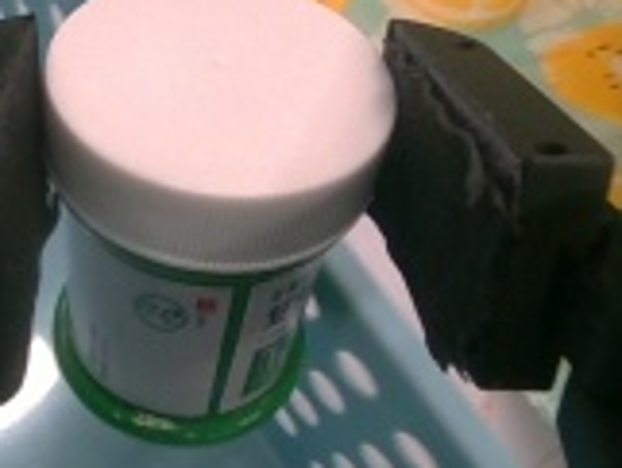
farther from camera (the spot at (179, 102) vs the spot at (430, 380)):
The spot at (430, 380).
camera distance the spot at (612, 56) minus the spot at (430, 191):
6.2 inches.
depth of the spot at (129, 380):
4.9 inches.
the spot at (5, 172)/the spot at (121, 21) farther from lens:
The spot at (121, 21).
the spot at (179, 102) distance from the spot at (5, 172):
1.0 inches.
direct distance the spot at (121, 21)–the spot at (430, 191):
1.8 inches.
